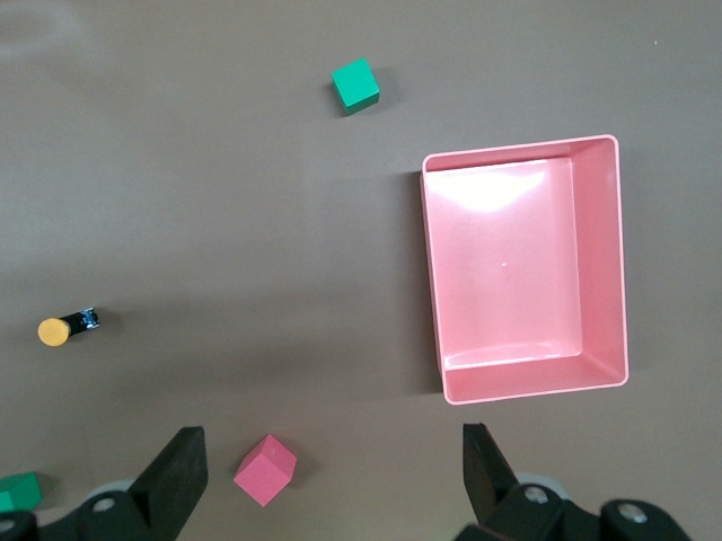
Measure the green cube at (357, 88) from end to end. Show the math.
Real size ≈ 5.8 cm
Endpoints: (347, 65), (365, 107)
Size in pixels = √((365 - 347)² + (107 - 65)²) = 46 px
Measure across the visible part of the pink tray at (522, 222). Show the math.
Real size ≈ 25.0 cm
Endpoints: (431, 279), (622, 260)
Size in pixels = √((622 - 431)² + (279 - 260)²) = 192 px
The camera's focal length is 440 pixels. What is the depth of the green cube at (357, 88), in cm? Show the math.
Distance from the camera = focal length × real size / size in pixels = 440 × 5.8 / 46 = 55.5 cm
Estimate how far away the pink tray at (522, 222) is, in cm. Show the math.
Distance from the camera = focal length × real size / size in pixels = 440 × 25.0 / 192 = 57.3 cm
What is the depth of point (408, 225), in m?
0.639
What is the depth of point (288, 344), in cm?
66.1
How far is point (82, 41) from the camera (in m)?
0.606
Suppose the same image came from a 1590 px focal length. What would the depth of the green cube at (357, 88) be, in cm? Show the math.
Distance from the camera = focal length × real size / size in pixels = 1590 × 5.8 / 46 = 200.5 cm
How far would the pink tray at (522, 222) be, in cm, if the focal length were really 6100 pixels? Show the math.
Distance from the camera = focal length × real size / size in pixels = 6100 × 25.0 / 192 = 794.3 cm
